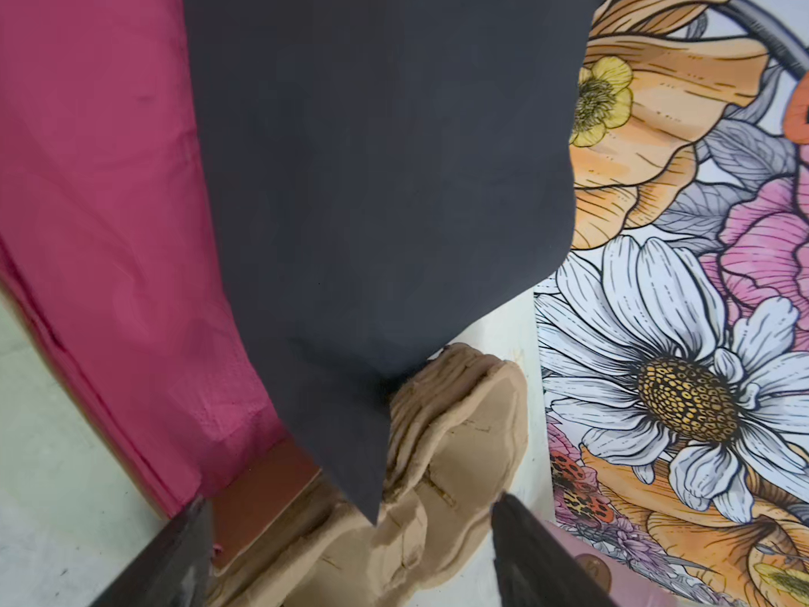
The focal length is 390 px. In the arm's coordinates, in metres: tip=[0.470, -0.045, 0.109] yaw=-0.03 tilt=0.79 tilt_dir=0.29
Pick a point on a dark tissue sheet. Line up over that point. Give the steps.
Dark tissue sheet: at (385, 91)
Going straight down, the gripper lands at: (232, 425)
Gap right in the image ≈ 0.065 m
Gap up in the image ≈ 0.110 m
Image right, in the arm's axes = (cos(yaw), sin(yaw)) = (cos(-0.03), sin(-0.03)) = (1.000, -0.030)
Image up, in the arm's axes = (-sin(yaw), cos(yaw)) = (0.030, 1.000)
Move = gap right * image right + gap up * image up = 0.065 * (1.000, -0.030) + 0.110 * (0.030, 1.000) = (0.068, 0.108) m
Target = tip + move = (0.470, -0.045) + (0.068, 0.108) = (0.538, 0.063) m
Length of the move = sqrt(0.068^2 + 0.108^2) = 0.128 m
Lined up to begin with (within 0.02 m)? 0.128 >= 0.02, so no
